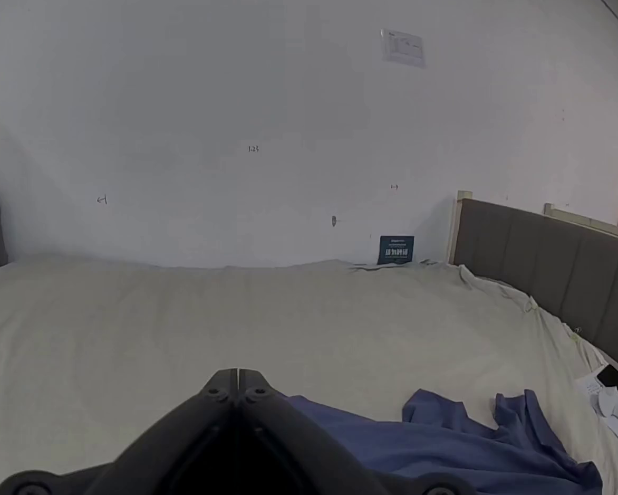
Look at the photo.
the spot at pixel (48, 122) to the spot at pixel (369, 333) depth separation: 16.8 centimetres
the spot at pixel (376, 34) depth (from camera): 109.9 centimetres
the spot at pixel (59, 163) camera distance: 93.5 centimetres
the spot at pixel (394, 55) z distance from camera: 114.0 centimetres
range the spot at pixel (373, 106) to the spot at pixel (376, 34): 34.8 centimetres
